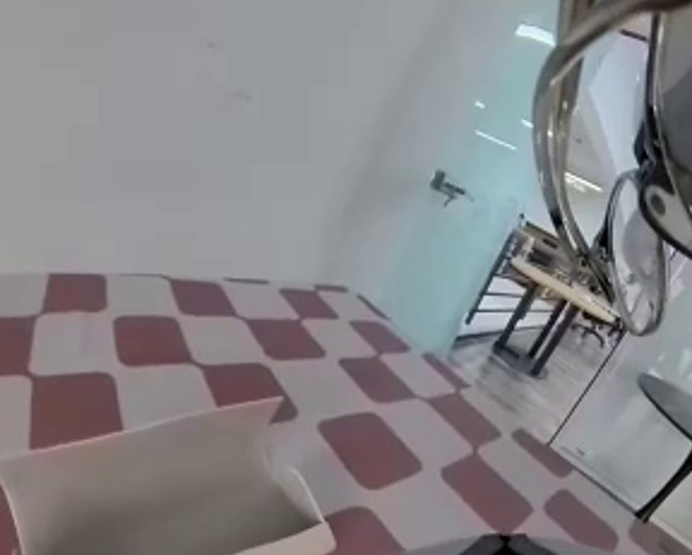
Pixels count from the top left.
> Which is the closer of the two, point (234, 260) or point (515, 265)?
point (234, 260)
> Work out how far point (671, 397) is from the camera's viewpoint.
around 93 cm
> Estimate depth: point (356, 236).
around 141 cm
> Between point (676, 400) and point (356, 236), what's the distance?
around 142 cm
> Report the point-to-point distance between point (234, 260) and point (390, 130).
around 65 cm
> Is point (676, 400) at less than 50 cm from the camera?
no
> How far is point (397, 142) from point (671, 397)?
around 142 cm
> Depth to point (390, 130), please.
around 127 cm
